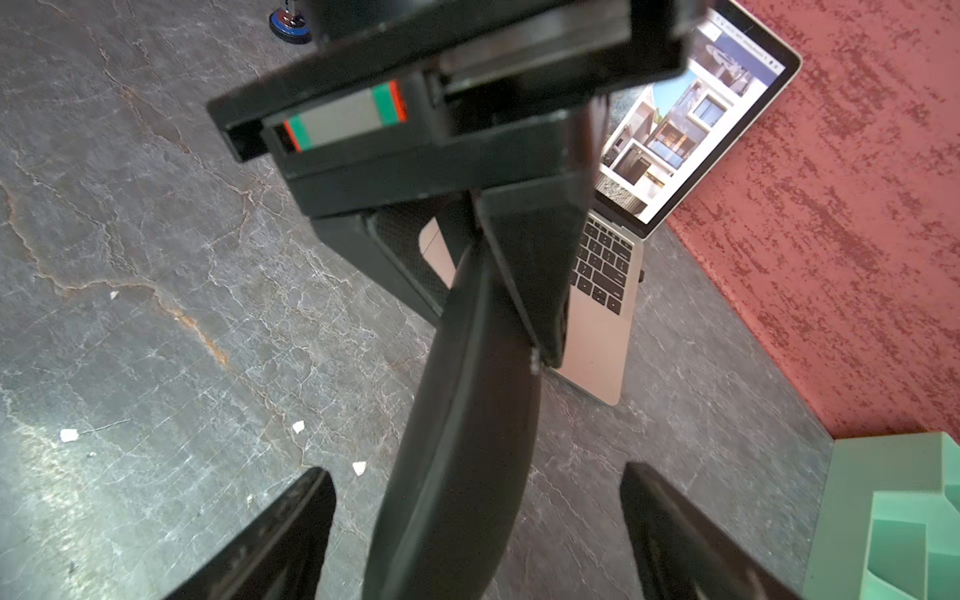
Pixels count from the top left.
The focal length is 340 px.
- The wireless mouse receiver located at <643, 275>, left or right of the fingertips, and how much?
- right by 201mm
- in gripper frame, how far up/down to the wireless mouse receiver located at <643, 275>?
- down by 75mm
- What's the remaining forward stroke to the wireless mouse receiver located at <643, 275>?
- 313mm
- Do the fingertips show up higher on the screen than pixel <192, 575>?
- yes
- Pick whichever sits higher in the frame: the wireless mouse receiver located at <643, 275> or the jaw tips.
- the wireless mouse receiver located at <643, 275>
